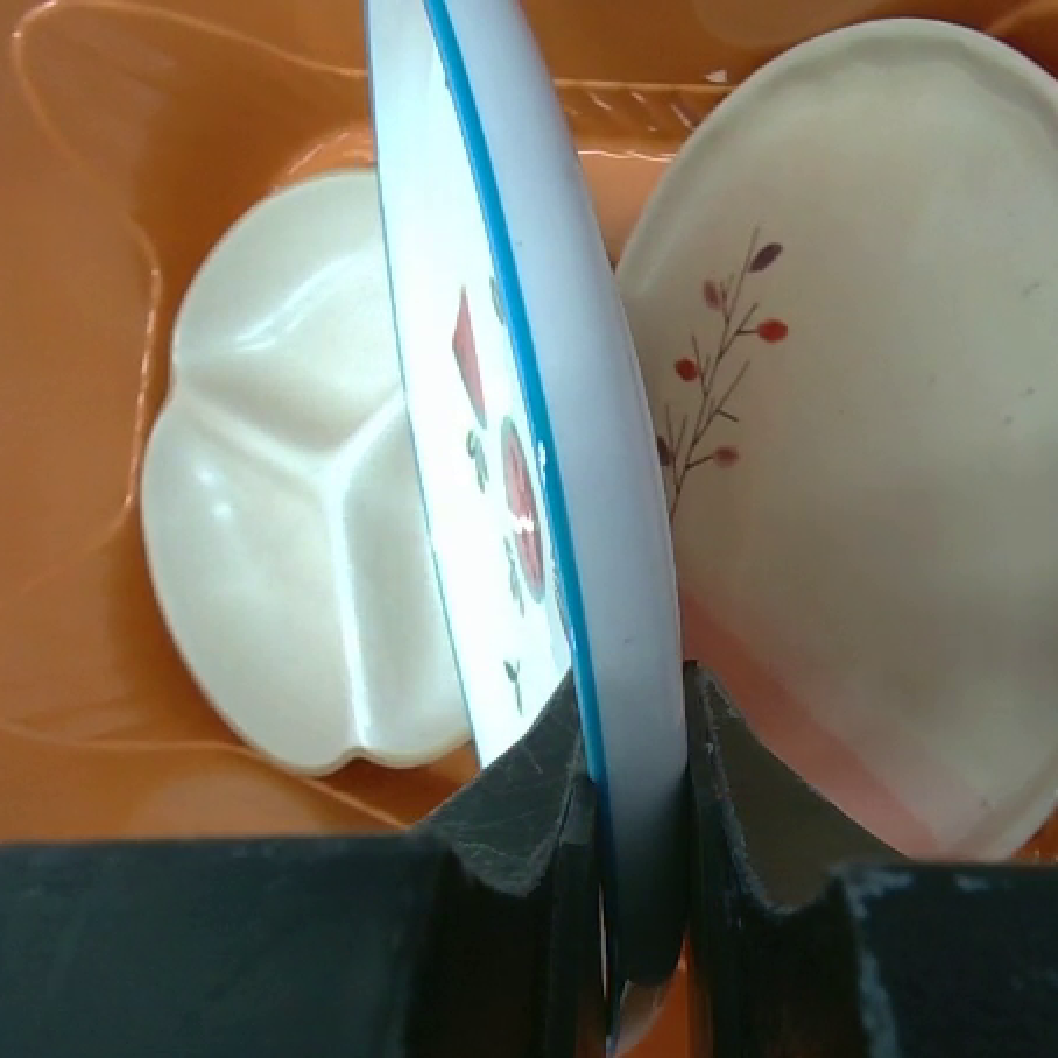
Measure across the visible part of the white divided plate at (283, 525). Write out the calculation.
Actual span: about 20.3 cm
Edges: (237, 225), (328, 768)
Span in pixels = sqrt((328 - 237)^2 + (768 - 225)^2) = 551 px
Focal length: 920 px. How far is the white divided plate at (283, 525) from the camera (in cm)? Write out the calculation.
Distance = focal length * actual span / span in pixels = 920 * 20.3 / 551 = 33.9 cm
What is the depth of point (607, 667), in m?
0.092
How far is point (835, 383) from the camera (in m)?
0.217
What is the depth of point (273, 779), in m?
0.337
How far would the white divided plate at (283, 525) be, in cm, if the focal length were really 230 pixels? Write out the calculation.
Distance = focal length * actual span / span in pixels = 230 * 20.3 / 551 = 8.5 cm
